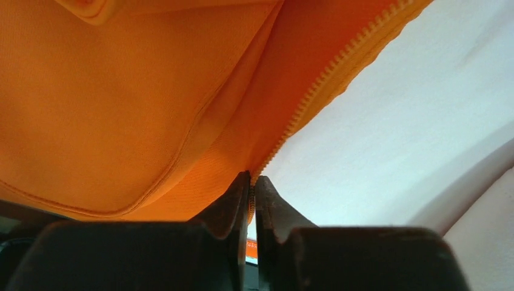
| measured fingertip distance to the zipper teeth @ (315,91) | 6 centimeters |
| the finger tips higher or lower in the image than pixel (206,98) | lower |
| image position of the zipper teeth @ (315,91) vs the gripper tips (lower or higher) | higher |
